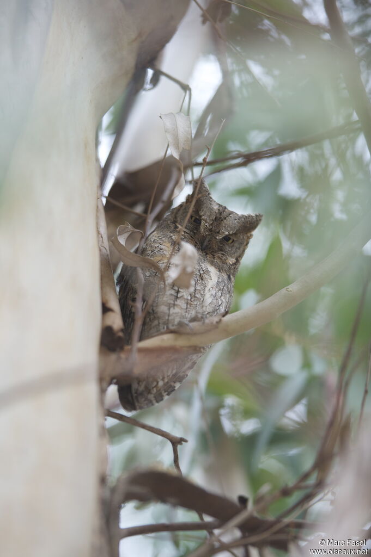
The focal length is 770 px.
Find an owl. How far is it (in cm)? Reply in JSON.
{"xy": [177, 301], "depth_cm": 63.0}
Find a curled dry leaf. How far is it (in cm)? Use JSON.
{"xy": [178, 140], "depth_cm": 60.7}
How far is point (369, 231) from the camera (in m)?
0.567
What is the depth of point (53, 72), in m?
0.549
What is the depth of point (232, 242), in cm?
73.6
